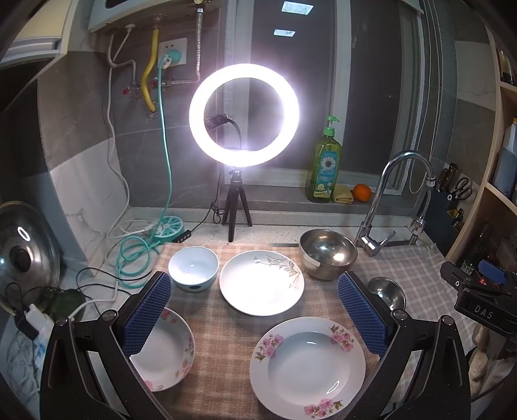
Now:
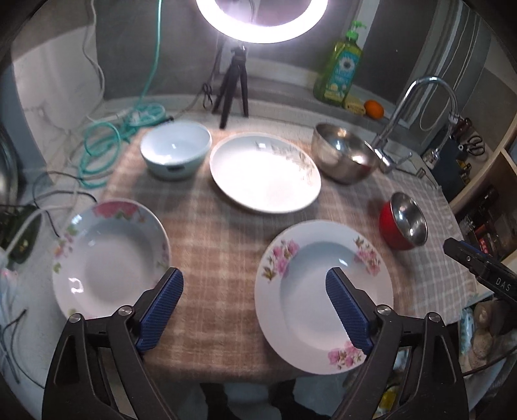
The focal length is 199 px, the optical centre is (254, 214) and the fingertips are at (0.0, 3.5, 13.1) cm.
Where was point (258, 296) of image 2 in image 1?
[252, 370]
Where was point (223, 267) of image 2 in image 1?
[231, 352]
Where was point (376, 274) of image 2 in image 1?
[350, 350]
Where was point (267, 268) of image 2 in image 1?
[258, 353]
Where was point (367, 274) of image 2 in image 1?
[342, 351]
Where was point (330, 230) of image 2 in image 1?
[309, 323]
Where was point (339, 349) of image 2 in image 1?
[313, 405]
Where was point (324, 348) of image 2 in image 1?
[302, 404]
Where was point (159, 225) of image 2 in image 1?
[186, 326]
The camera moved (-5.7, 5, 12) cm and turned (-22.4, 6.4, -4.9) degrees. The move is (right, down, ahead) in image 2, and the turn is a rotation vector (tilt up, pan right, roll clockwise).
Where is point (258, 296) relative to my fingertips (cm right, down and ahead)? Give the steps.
In image 1: (252, 370)
Lens distortion: too large to triangulate
Depth by eye ≈ 20.2 cm
Right of the camera ≈ 0.4 cm
Down from the camera ≈ 8.9 cm
Offset = (right, down, depth) - fingertips = (0.4, 8.9, 20.2) - (0.0, 3.5, 13.1) = (0.4, 5.4, 7.1) cm
Would the fingertips close on that exact spot? no
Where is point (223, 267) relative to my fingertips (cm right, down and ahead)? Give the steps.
In image 1: (231, 352)
Lens distortion: too large to triangulate
Depth by eye ≈ 24.1 cm
Right of the camera ≈ -3.9 cm
Down from the camera ≈ 6.6 cm
Offset = (right, down, depth) - fingertips = (-3.9, 6.6, 24.1) - (0.0, 3.5, 13.1) = (-3.9, 3.1, 11.0) cm
Would the fingertips close on that exact spot? no
